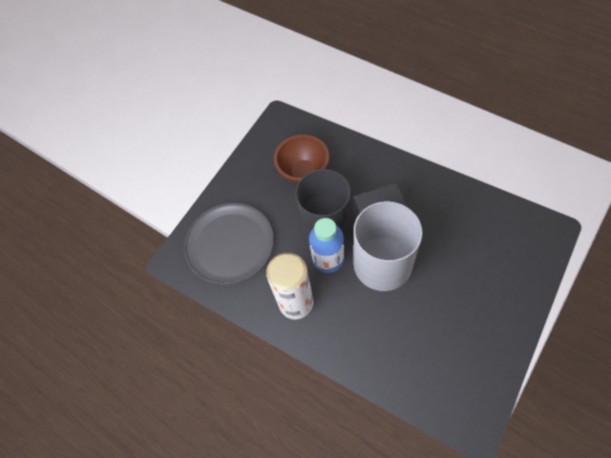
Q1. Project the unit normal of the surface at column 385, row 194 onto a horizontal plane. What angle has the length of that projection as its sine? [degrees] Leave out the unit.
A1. 0

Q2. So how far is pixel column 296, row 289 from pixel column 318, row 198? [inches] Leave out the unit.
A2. 10

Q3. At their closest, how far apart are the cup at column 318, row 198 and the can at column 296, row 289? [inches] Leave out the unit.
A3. 4

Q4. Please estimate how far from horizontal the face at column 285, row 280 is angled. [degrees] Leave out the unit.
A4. 0

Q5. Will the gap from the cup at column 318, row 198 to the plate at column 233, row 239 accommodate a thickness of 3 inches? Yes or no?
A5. no

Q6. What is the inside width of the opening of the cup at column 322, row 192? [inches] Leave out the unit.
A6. 3

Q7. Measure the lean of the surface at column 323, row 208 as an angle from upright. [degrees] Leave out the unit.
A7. 90

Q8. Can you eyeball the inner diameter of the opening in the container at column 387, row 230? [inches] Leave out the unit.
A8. 4

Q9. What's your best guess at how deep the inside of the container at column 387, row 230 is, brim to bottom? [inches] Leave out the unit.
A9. 4

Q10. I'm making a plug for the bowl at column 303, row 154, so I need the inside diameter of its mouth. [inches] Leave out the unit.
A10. 3

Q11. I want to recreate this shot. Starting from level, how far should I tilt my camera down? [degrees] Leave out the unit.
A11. 62

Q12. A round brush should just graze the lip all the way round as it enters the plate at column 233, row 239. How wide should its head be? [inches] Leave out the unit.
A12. 6

